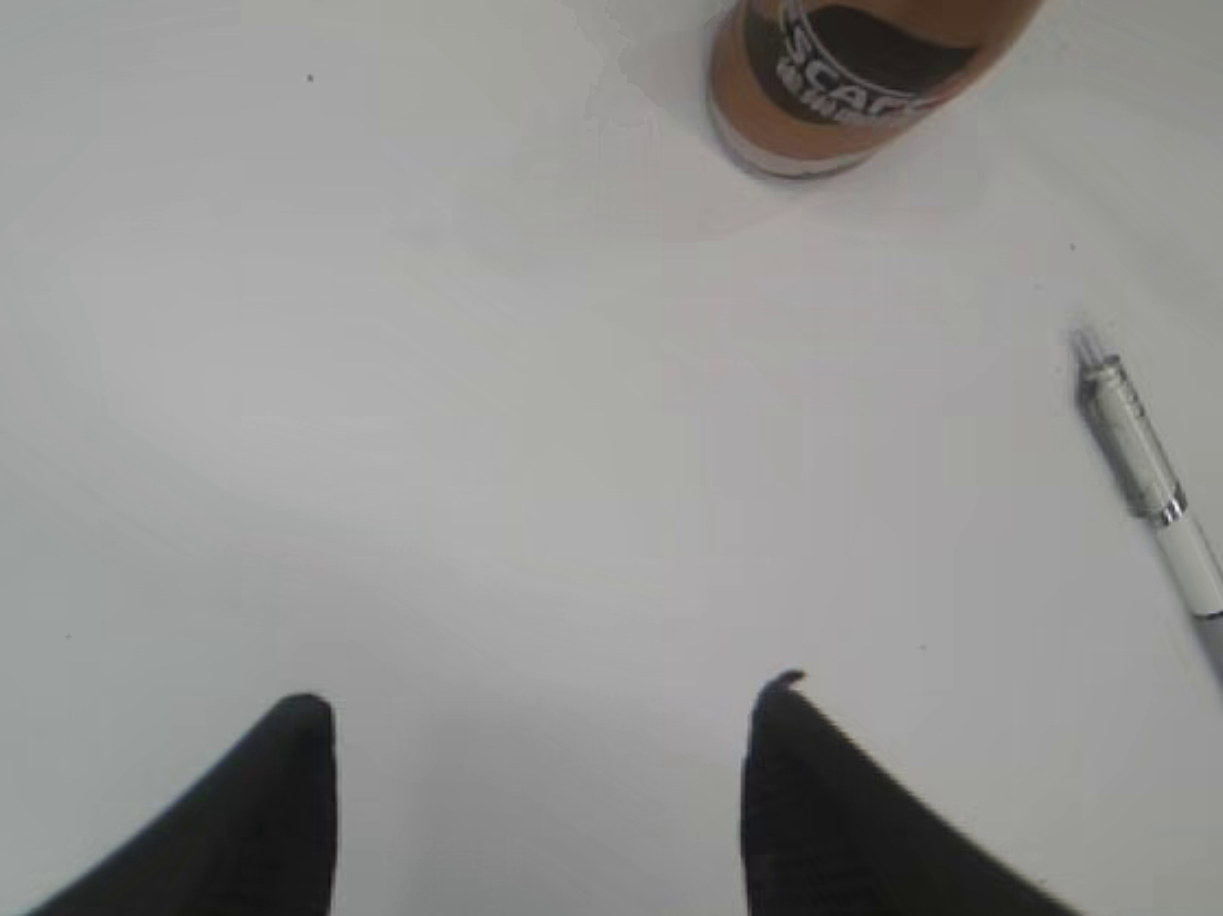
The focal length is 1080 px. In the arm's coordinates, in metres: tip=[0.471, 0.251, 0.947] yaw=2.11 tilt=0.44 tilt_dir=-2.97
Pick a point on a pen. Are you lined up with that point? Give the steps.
Pen: pixel (1147, 467)
Where the gripper would land: (424, 623)
Error right in the picture ≈ 0.215 m
Error up in the picture ≈ 0.045 m
Picture right, in the arm's axes = (cos(yaw), sin(yaw)) = (cos(2.11), sin(2.11)) = (-0.513, 0.858)
Picture up, in the arm's axes = (-sin(yaw), cos(yaw)) = (-0.858, -0.513)
Move = error right × picture right + error up × picture up = 0.215 × (-0.513, 0.858) + 0.045 × (-0.858, -0.513) = (-0.149, 0.161) m
Goal = tip + move = (0.471, 0.251) + (-0.149, 0.161) = (0.322, 0.412) m
Distance to move = √((-0.149)² + 0.161²) = 0.219 m
Lined up (within 0.02 m)? 0.219 ≥ 0.02, so no
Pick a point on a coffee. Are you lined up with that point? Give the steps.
Coffee: pixel (851, 82)
Where the gripper would land: (424, 623)
Error right in the picture ≈ 0.093 m
Error up in the picture ≈ 0.131 m
Picture right, in the arm's axes = (cos(yaw), sin(yaw)) = (cos(2.11), sin(2.11)) = (-0.513, 0.858)
Picture up, in the arm's axes = (-sin(yaw), cos(yaw)) = (-0.858, -0.513)
Move = error right × picture right + error up × picture up = 0.093 × (-0.513, 0.858) + 0.131 × (-0.858, -0.513) = (-0.160, 0.013) m
Goal = tip + move = (0.471, 0.251) + (-0.160, 0.013) = (0.311, 0.264) m
Distance to move = √((-0.160)² + 0.013²) = 0.161 m
Lined up (within 0.02 m)? 0.161 ≥ 0.02, so no
